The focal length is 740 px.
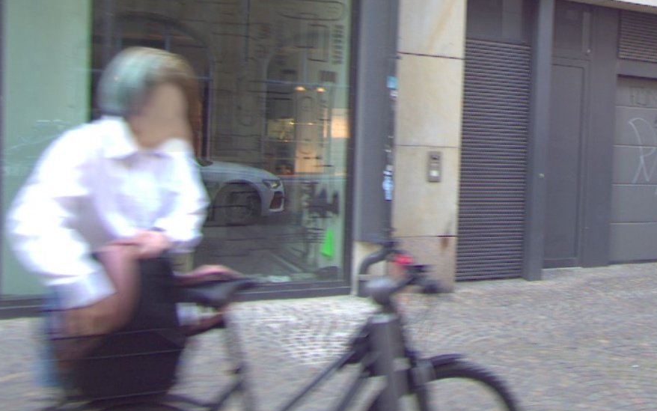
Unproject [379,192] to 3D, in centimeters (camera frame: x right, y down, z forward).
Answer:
(48, -11, 679)

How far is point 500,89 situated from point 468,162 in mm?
837

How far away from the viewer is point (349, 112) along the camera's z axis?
22.4 feet

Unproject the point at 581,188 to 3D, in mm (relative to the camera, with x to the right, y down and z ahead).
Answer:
(3094, -189, 8630)

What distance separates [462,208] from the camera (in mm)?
7650

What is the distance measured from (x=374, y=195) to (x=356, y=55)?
1236mm

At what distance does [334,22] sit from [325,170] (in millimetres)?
1387

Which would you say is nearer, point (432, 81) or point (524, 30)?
point (432, 81)

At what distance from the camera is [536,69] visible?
763cm

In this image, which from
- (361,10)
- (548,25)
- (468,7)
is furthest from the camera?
(548,25)

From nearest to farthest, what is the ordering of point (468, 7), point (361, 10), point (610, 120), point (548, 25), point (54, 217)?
point (54, 217), point (361, 10), point (468, 7), point (548, 25), point (610, 120)

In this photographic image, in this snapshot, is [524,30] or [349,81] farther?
[524,30]

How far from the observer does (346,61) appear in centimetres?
676

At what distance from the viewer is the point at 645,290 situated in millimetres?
7265

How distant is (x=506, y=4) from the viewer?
7.71 meters

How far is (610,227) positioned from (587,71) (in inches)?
77.3

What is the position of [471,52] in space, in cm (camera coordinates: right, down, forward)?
(150, -152, 748)

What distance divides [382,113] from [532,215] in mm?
2246

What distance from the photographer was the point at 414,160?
279 inches

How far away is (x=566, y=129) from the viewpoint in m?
8.38

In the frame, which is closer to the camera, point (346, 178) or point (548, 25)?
point (346, 178)

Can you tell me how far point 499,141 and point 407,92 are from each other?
1.38 m

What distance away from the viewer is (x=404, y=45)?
691cm
